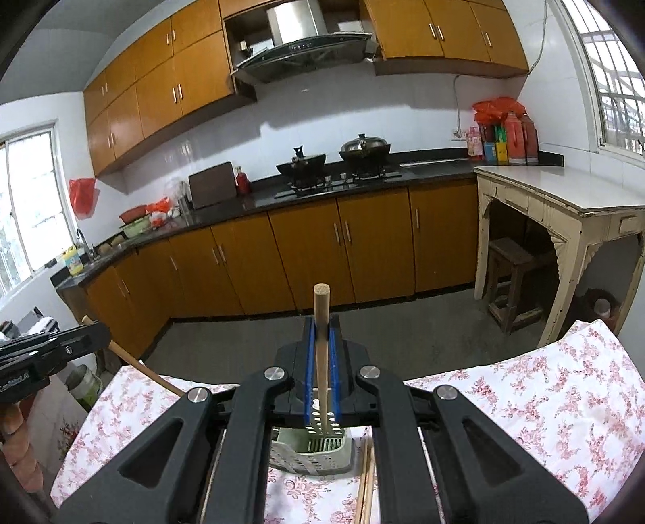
Which lies at the greater depth: the surface at [234, 92] or the surface at [213, 117]?
the surface at [213, 117]

Which one is farther, camera-wise: the surface at [290, 196] or the surface at [388, 137]?
the surface at [388, 137]

What's the depth to the surface at [524, 158] (m)?
1.15 metres

Give the depth of the surface at [268, 254] relative to the camera. (in m)
1.43 metres

What's the depth to the surface at [238, 243] (m)?
1.41 metres

